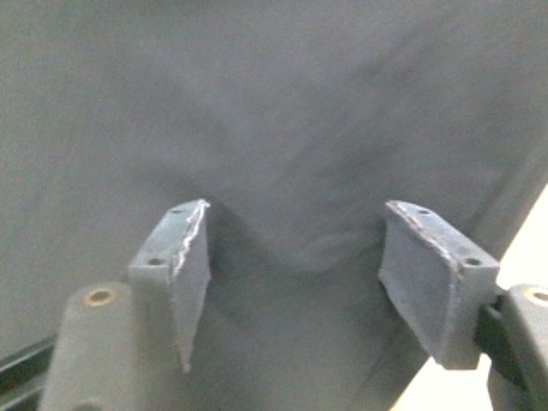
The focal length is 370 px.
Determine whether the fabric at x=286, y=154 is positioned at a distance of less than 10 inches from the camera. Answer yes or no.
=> Yes.
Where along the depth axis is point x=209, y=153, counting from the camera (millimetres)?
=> 159 millimetres.
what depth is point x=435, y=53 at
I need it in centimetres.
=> 16.9 centimetres.
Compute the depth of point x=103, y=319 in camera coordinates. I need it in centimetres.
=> 6.1 centimetres.
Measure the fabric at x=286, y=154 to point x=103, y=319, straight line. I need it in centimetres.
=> 11.1 centimetres.
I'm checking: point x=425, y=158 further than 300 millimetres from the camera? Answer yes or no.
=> No.
